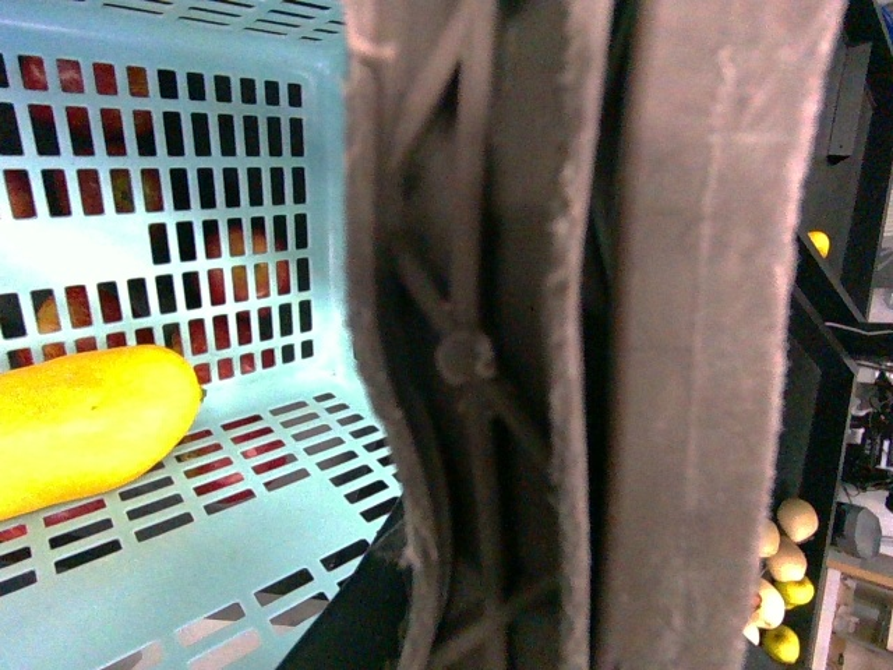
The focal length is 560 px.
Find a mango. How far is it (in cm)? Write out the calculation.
Position in the image: (88, 419)
Edge pixels: (74, 355), (110, 488)
Size in the image = √((110 − 74)² + (488 − 355)²) = 138 px
Physical size ≈ 6.1 cm
Distance = focal length × physical size / size in the image = 560 × 6.1 / 138 = 24.8 cm
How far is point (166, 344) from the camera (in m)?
0.29
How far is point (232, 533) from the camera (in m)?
0.24
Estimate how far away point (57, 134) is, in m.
0.23
